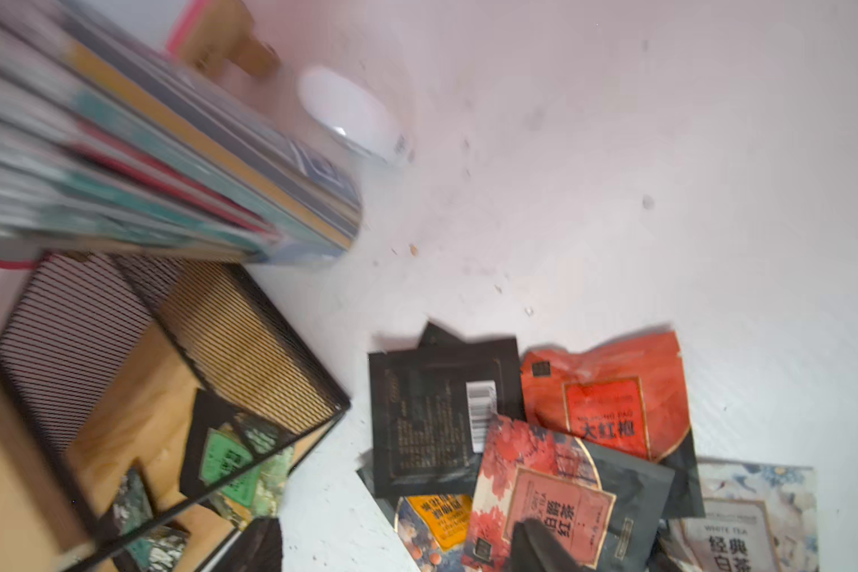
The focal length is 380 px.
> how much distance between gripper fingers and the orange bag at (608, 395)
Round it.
15 cm, roughly.
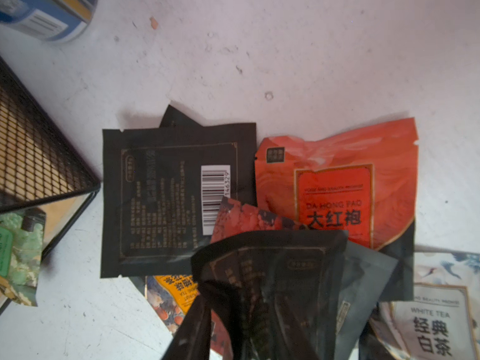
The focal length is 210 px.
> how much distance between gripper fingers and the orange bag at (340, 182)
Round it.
7 cm, roughly.
